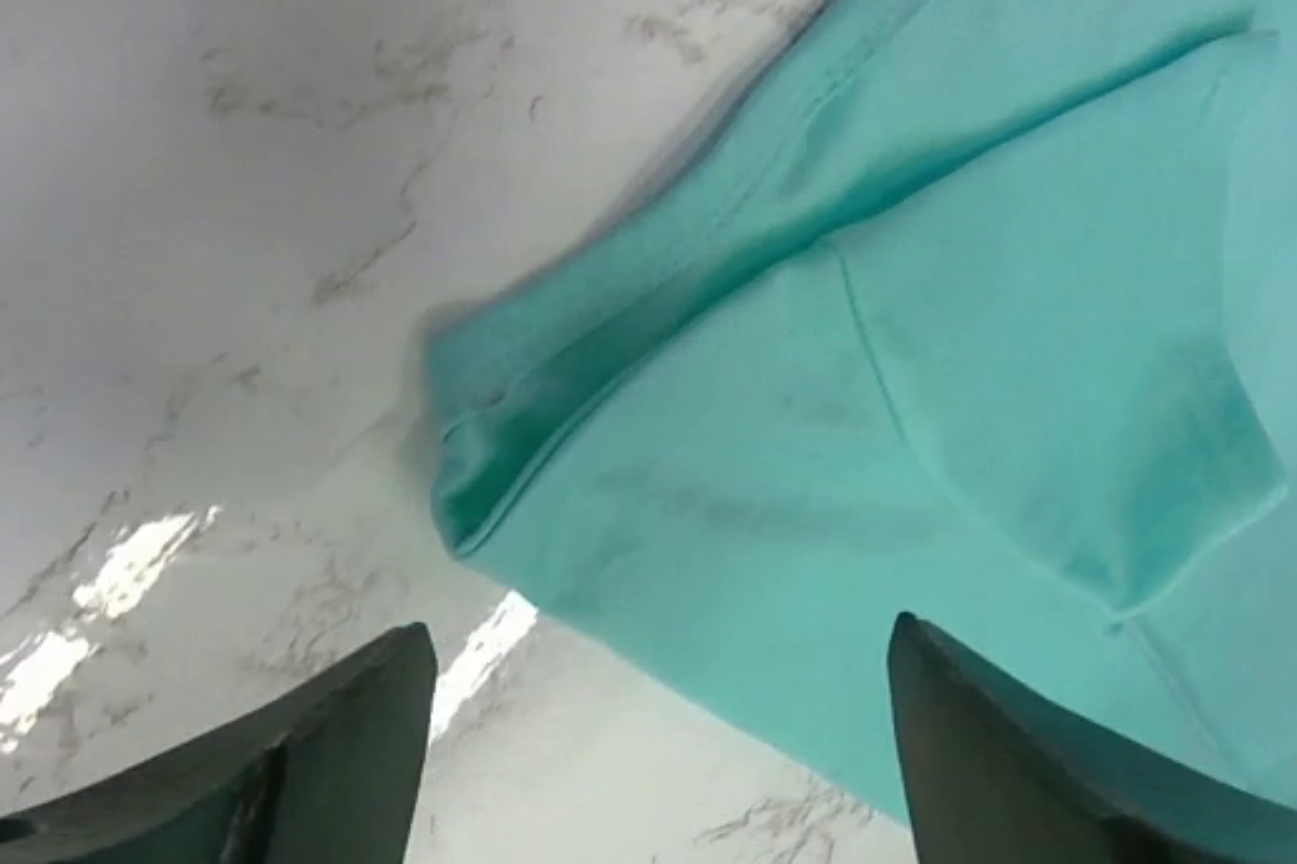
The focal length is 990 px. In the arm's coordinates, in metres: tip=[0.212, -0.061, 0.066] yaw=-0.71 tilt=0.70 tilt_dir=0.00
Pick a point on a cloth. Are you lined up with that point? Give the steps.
Cloth: at (1036, 331)
Spot straight below the gripper: (516, 527)
Error right in the picture ~ 0.146 m
Error up in the picture ~ 0.017 m
Picture right, in the arm's axes = (cos(yaw), sin(yaw)) = (cos(-0.71), sin(-0.71)) = (0.758, -0.652)
Picture up, in the arm's axes = (-sin(yaw), cos(yaw)) = (0.652, 0.758)
Move = error right * picture right + error up * picture up = 0.146 * (0.758, -0.652) + 0.017 * (0.652, 0.758) = (0.122, -0.082) m
Target = tip + move = (0.212, -0.061) + (0.122, -0.082) = (0.334, -0.143) m
Length of the move = sqrt(0.122**2 + (-0.082)**2) = 0.147 m
Lined up (within 0.02 m)? 0.147 >= 0.02, so no
